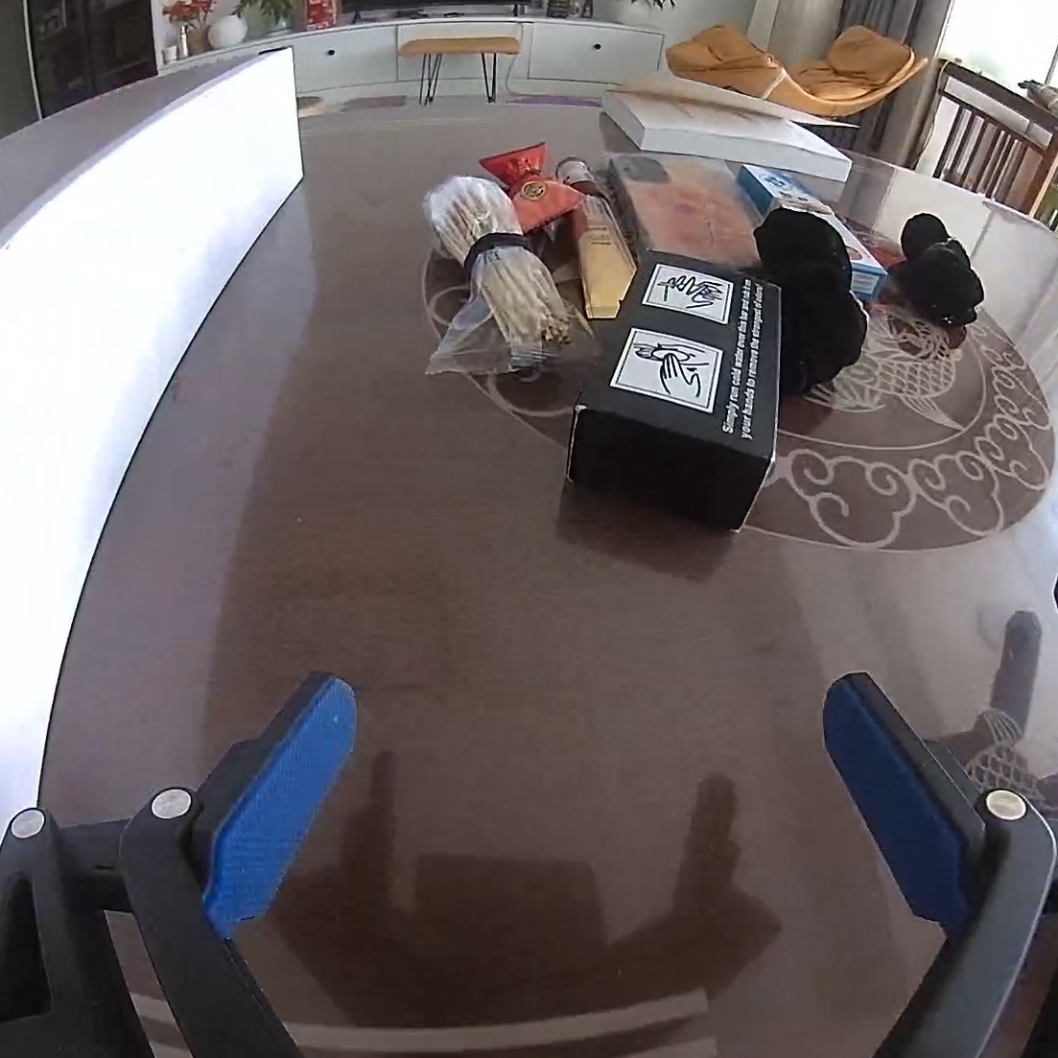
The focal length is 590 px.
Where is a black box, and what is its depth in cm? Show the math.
Pixel: (678, 396)
Edges: (602, 360), (776, 415)
Apparent size = √((776 - 602)² + (415 - 360)²) = 182 px
Physical size ≈ 5.5 cm
Distance from the camera = focal length × physical size / apparent size = 590 × 5.5 / 182 = 17.8 cm
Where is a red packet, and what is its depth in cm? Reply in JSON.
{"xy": [529, 180], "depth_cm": 27.6}
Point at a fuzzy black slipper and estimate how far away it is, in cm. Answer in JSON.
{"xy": [812, 300], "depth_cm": 21.9}
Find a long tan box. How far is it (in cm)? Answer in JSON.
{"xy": [601, 262], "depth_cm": 26.3}
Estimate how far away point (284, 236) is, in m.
0.278
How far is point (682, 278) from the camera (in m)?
0.210
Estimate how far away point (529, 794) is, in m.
0.131
